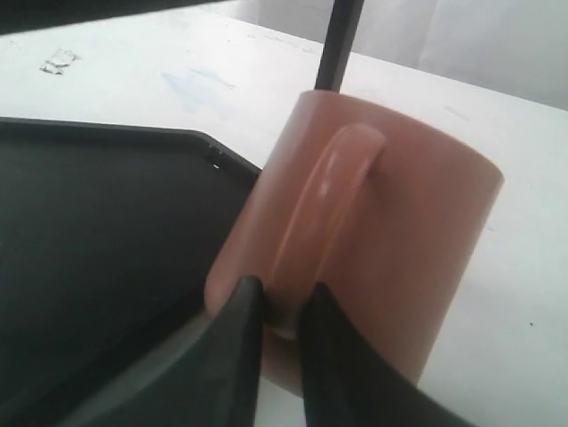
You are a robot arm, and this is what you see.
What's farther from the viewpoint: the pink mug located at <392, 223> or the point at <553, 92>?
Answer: The more distant is the point at <553, 92>.
